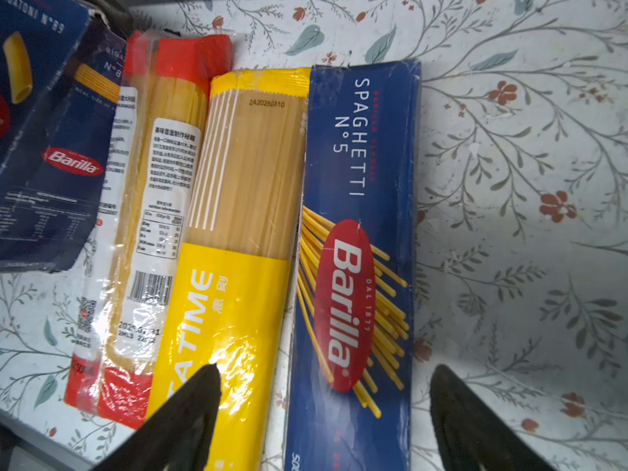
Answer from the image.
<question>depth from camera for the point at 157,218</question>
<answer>About 195 millimetres from the camera.</answer>
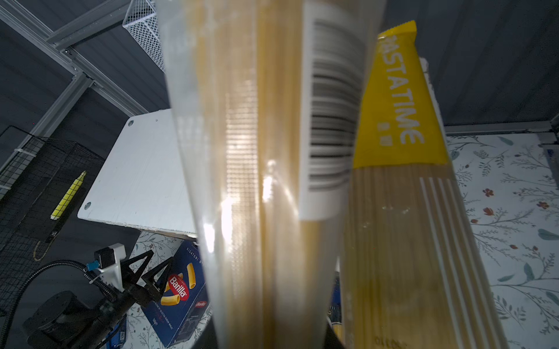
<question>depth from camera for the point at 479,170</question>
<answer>About 430 millimetres from the camera.</answer>
